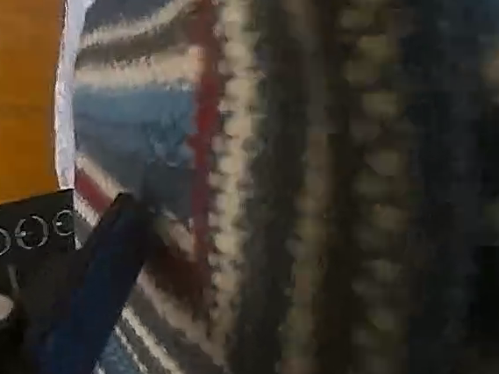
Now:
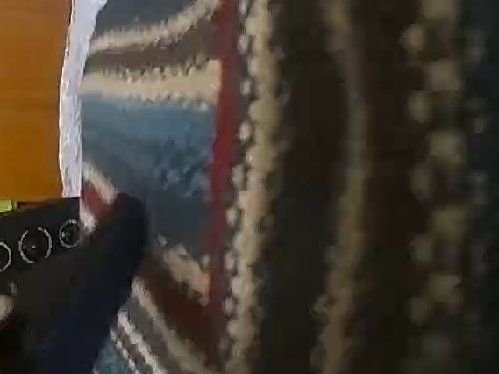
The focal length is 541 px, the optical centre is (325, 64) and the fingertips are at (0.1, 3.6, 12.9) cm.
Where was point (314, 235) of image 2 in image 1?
[284, 187]
